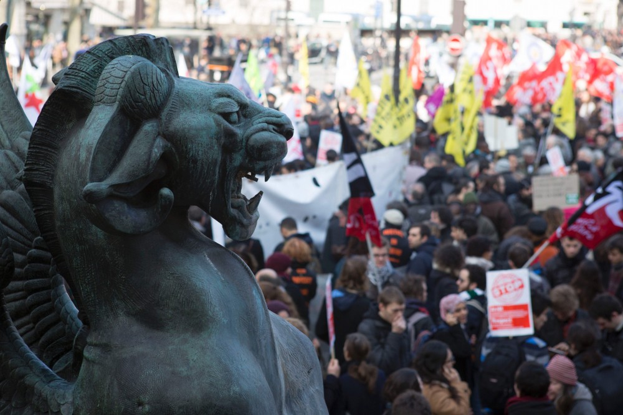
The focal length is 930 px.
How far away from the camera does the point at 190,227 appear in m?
2.31

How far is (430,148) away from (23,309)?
15047 millimetres

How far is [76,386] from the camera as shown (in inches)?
88.2

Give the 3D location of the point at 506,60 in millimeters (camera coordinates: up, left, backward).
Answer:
(3859, -5089, -24422)

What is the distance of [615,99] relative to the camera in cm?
1548

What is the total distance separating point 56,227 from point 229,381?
0.55m

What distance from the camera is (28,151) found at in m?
2.21

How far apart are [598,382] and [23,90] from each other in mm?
10056

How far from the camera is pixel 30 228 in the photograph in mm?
2607

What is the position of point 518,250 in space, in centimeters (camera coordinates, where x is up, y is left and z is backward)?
(-37, -177, -802)

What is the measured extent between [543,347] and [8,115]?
4703mm

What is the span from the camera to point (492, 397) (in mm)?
6152

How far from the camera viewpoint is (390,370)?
607 centimetres

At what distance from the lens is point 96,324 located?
2.20 metres

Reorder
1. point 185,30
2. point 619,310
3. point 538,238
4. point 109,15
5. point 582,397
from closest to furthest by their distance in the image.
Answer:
point 582,397 → point 619,310 → point 538,238 → point 185,30 → point 109,15

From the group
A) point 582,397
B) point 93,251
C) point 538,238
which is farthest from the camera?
point 538,238

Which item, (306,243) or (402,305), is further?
(306,243)

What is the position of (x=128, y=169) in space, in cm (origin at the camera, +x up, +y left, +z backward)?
(8, 40, -206)

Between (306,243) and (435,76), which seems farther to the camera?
(435,76)

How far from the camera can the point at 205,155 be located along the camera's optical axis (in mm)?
2158

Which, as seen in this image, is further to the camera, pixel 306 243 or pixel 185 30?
pixel 185 30

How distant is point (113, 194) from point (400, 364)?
4.38 metres

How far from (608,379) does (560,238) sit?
115 inches
